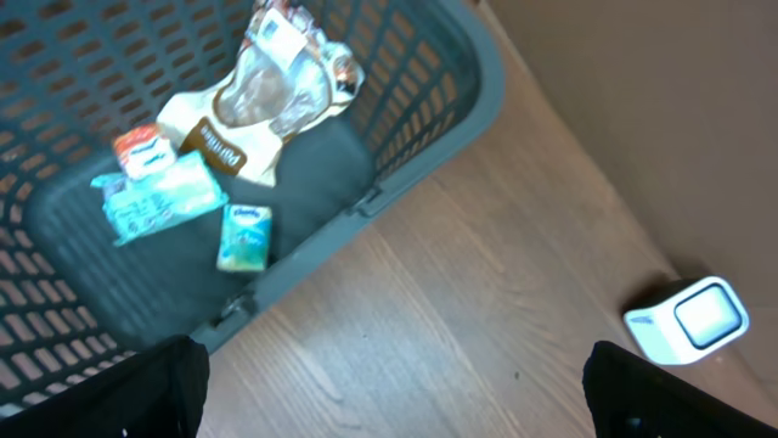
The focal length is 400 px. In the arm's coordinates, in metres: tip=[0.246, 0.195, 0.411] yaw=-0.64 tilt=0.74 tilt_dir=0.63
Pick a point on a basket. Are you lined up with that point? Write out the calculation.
Basket: pixel (101, 56)
Going straight down, the gripper lands at: (298, 326)
Offset right in the image ~ -0.195 m
Offset up in the image ~ 0.234 m
Image right, in the arm's axes = (cos(yaw), sin(yaw)) = (cos(-0.64), sin(-0.64)) = (0.802, -0.597)
Image up, in the arm's axes = (-sin(yaw), cos(yaw)) = (0.597, 0.802)
Move = offset right * image right + offset up * image up = -0.195 * (0.802, -0.597) + 0.234 * (0.597, 0.802) = (-0.017, 0.304) m
New position = tip + move = (0.246, 0.195) + (-0.017, 0.304) = (0.229, 0.499) m
Length of the move = sqrt((-0.017)**2 + 0.304**2) = 0.304 m
Lined up (within 0.02 m)? 0.304 >= 0.02, so no
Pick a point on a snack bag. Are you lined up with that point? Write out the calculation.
Snack bag: pixel (293, 83)
Going straight down, the gripper lands at: (298, 326)
Offset right in the image ~ -0.027 m
Offset up in the image ~ 0.253 m
Image right, in the arm's axes = (cos(yaw), sin(yaw)) = (cos(-0.64), sin(-0.64)) = (0.802, -0.597)
Image up, in the arm's axes = (-sin(yaw), cos(yaw)) = (0.597, 0.802)
Move = offset right * image right + offset up * image up = -0.027 * (0.802, -0.597) + 0.253 * (0.597, 0.802) = (0.129, 0.219) m
New position = tip + move = (0.246, 0.195) + (0.129, 0.219) = (0.375, 0.414) m
Length of the move = sqrt(0.129**2 + 0.219**2) = 0.254 m
Lined up (within 0.02 m)? 0.254 >= 0.02, so no
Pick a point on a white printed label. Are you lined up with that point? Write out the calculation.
White printed label: pixel (282, 40)
Going straight down, the gripper lands at: (298, 326)
Offset right in the image ~ -0.042 m
Offset up in the image ~ 0.289 m
Image right, in the arm's axes = (cos(yaw), sin(yaw)) = (cos(-0.64), sin(-0.64)) = (0.802, -0.597)
Image up, in the arm's axes = (-sin(yaw), cos(yaw)) = (0.597, 0.802)
Move = offset right * image right + offset up * image up = -0.042 * (0.802, -0.597) + 0.289 * (0.597, 0.802) = (0.139, 0.257) m
New position = tip + move = (0.246, 0.195) + (0.139, 0.257) = (0.385, 0.452) m
Length of the move = sqrt(0.139**2 + 0.257**2) = 0.292 m
Lined up (within 0.02 m)? 0.292 >= 0.02, so no
